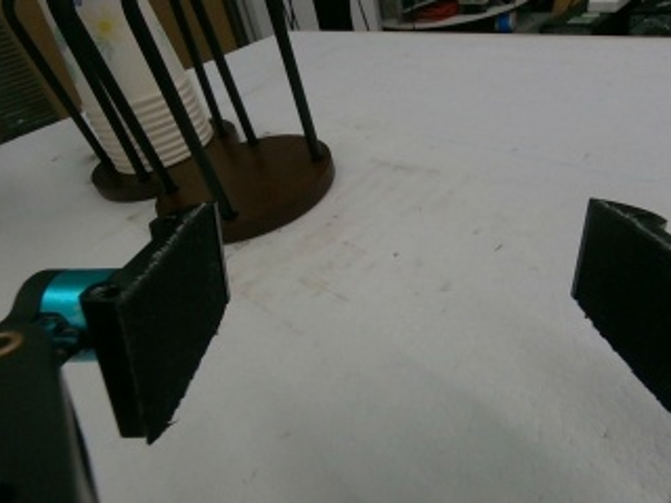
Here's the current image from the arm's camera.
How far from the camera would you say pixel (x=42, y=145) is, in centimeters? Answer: 45.8 centimeters
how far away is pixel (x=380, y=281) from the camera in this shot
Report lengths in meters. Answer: 0.191 meters
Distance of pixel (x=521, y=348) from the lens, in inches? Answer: 5.9 inches
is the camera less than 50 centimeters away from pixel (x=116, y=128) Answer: yes
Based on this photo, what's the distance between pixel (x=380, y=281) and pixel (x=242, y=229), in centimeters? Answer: 8.3 centimeters
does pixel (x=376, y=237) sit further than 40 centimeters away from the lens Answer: no
